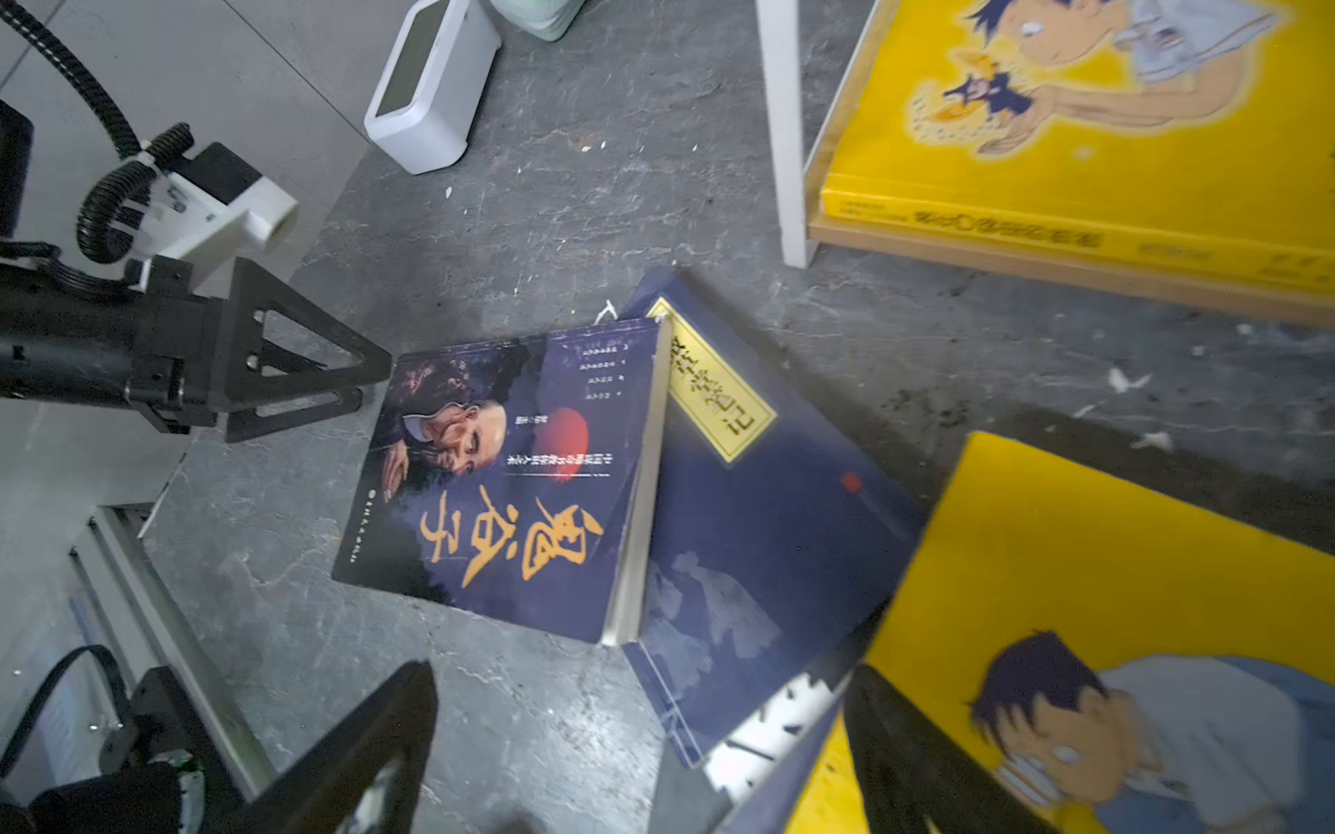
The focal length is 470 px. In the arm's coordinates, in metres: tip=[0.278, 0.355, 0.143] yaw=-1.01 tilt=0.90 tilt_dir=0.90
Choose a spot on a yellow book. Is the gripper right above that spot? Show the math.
Yellow book: at (1105, 635)
Where the gripper would land: (736, 645)
Offset right in the picture ≈ 0.110 m
Offset up in the picture ≈ 0.005 m
Picture right, in the arm's axes = (cos(yaw), sin(yaw)) = (cos(-1.01), sin(-1.01)) = (0.532, -0.847)
Picture up, in the arm's axes = (-sin(yaw), cos(yaw)) = (0.847, 0.532)
Move = offset right × picture right + offset up × picture up = 0.110 × (0.532, -0.847) + 0.005 × (0.847, 0.532) = (0.063, -0.091) m
New position = tip + move = (0.278, 0.355) + (0.063, -0.091) = (0.341, 0.264) m
Distance to move = √(0.063² + (-0.091)²) = 0.111 m
Lined up (within 0.02 m)? 0.111 ≥ 0.02, so no
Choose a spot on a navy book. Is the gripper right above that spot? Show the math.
Navy book: at (503, 508)
Where the gripper would land: (736, 645)
Offset right in the picture ≈ -0.122 m
Offset up in the picture ≈ 0.061 m
Picture right, in the arm's axes = (cos(yaw), sin(yaw)) = (cos(-1.01), sin(-1.01)) = (0.532, -0.847)
Picture up, in the arm's axes = (-sin(yaw), cos(yaw)) = (0.847, 0.532)
Move = offset right × picture right + offset up × picture up = -0.122 × (0.532, -0.847) + 0.061 × (0.847, 0.532) = (-0.013, 0.136) m
New position = tip + move = (0.278, 0.355) + (-0.013, 0.136) = (0.265, 0.491) m
Distance to move = √((-0.013)² + 0.136²) = 0.137 m
Lined up (within 0.02 m)? 0.137 ≥ 0.02, so no
